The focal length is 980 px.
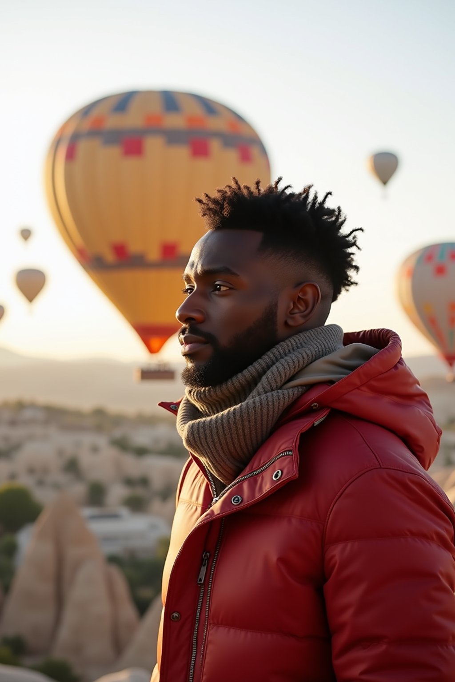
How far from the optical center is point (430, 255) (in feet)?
90.1

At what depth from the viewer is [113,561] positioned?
35.6 metres

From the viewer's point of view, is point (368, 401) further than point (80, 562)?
No

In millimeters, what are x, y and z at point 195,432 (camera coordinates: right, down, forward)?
(-60, 171, 1833)

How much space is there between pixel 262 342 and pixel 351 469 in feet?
1.18

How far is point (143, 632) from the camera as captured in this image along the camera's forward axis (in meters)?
24.5

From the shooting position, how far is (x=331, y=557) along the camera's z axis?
5.30 ft

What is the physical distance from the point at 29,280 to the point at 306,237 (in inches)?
1045

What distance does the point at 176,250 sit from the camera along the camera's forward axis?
56.9 feet

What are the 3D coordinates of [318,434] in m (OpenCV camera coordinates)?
(0.16, 0.17, 1.75)

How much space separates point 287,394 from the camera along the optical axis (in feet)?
5.79

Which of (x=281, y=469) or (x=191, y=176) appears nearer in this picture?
(x=281, y=469)

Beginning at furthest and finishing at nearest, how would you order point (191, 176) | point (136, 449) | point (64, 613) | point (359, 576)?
point (136, 449) > point (64, 613) > point (191, 176) > point (359, 576)

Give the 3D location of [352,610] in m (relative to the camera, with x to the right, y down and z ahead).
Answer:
(0.20, 0.43, 1.58)

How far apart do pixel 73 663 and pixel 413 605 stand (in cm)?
2618

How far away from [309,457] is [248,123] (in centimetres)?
1729

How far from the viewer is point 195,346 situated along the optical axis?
190 centimetres

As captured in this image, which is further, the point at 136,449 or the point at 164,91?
the point at 136,449

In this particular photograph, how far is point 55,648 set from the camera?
26453 mm

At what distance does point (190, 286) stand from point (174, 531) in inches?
20.3

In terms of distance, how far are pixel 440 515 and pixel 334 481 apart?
189 millimetres

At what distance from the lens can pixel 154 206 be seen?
17391mm

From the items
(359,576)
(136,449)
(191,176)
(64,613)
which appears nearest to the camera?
(359,576)
